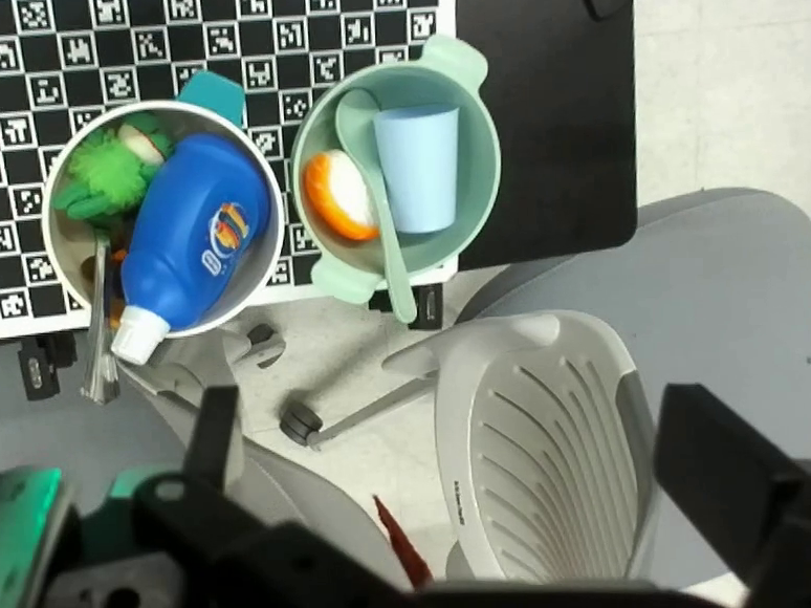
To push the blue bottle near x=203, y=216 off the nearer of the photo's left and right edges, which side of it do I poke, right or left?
right
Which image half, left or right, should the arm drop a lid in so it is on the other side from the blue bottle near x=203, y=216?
right
